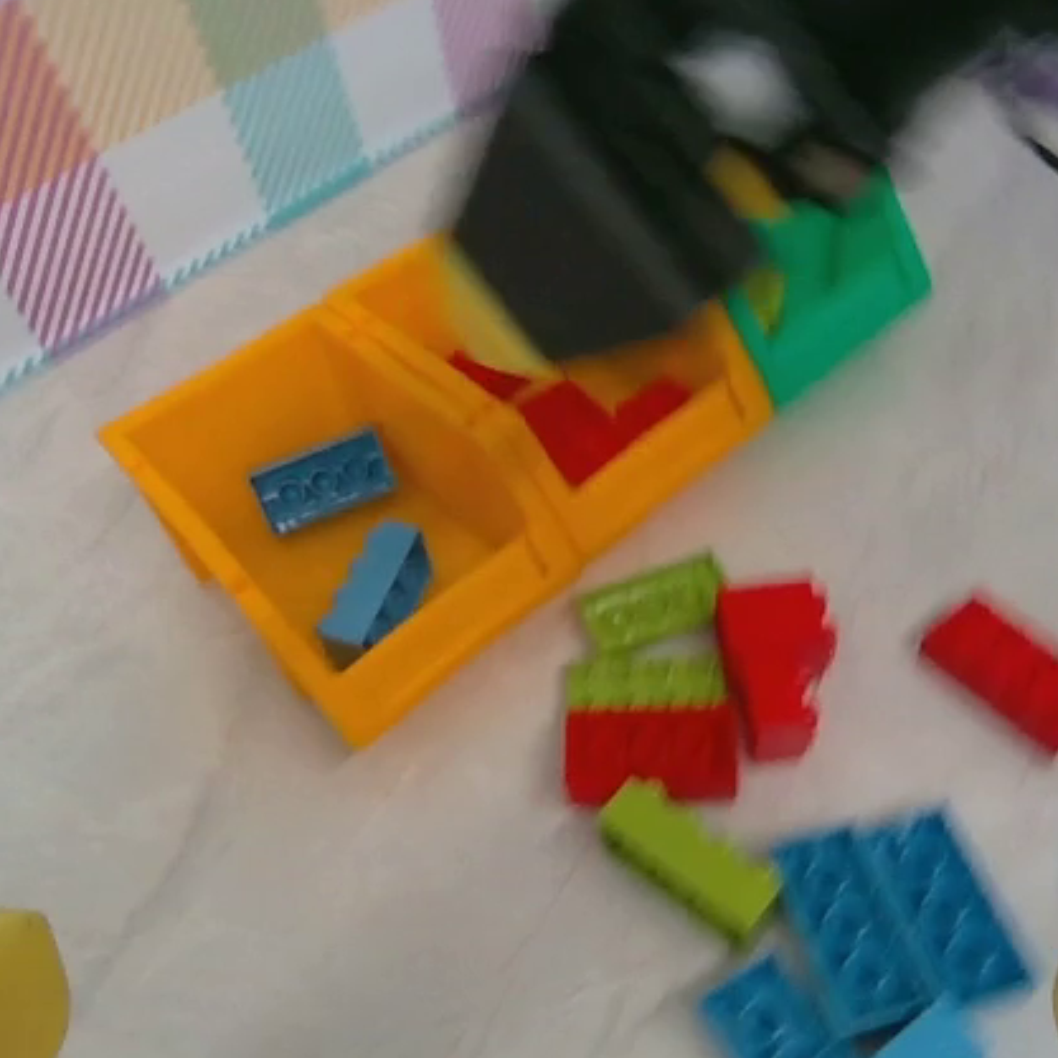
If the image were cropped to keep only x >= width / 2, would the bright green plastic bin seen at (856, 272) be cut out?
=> No.
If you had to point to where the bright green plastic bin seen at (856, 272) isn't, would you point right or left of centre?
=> Left.
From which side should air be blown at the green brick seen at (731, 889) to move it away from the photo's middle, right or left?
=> Left.
